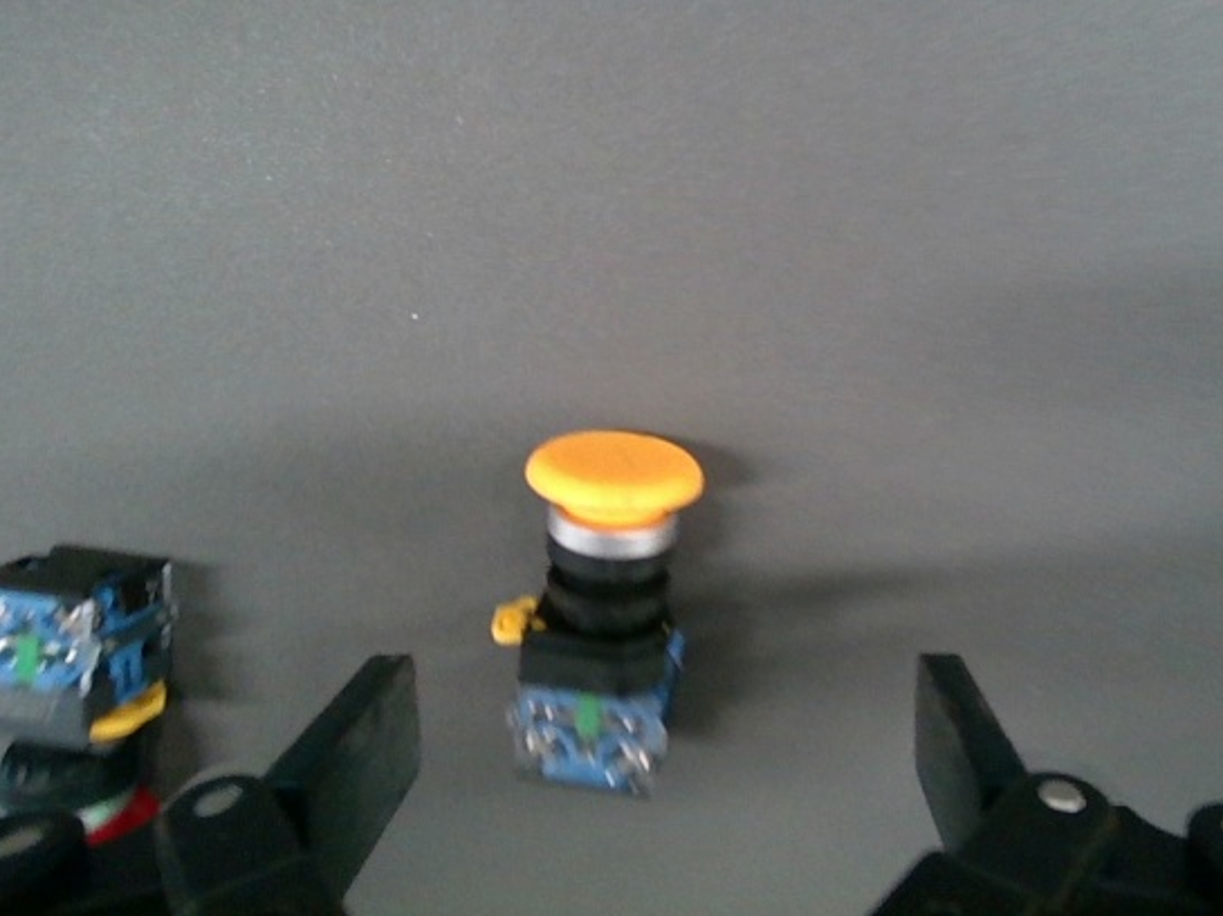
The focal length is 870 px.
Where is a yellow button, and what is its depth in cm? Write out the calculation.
Location: (613, 479)
Edge pixels: (528, 480), (703, 480)
Size in pixels = 703 - 528 = 175 px
Physical size ≈ 3.9 cm
Depth = focal length · physical size / size in pixels = 870 · 3.9 / 175 = 19.4 cm
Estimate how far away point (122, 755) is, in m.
0.23
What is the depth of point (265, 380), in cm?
22.1
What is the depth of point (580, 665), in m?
0.20
